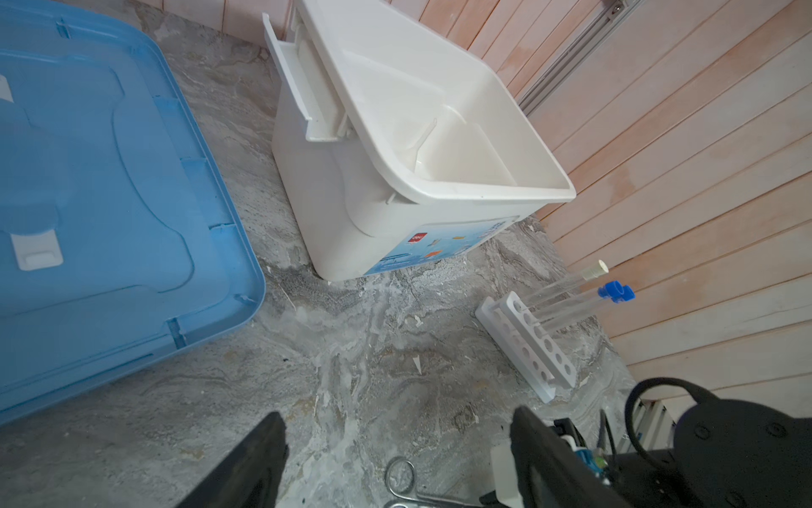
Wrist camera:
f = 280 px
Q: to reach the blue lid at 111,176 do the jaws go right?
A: No
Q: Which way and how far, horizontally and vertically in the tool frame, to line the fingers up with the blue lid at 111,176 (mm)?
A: Left by 233mm; up by 42mm
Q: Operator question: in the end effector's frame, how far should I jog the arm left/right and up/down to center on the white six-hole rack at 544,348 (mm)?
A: Right by 204mm; down by 184mm
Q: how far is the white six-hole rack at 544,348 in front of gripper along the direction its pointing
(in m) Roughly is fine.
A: Approximately 0.23m
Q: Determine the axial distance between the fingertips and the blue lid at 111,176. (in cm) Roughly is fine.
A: Approximately 18cm
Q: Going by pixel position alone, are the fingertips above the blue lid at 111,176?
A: No
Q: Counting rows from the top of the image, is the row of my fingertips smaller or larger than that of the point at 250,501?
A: Smaller
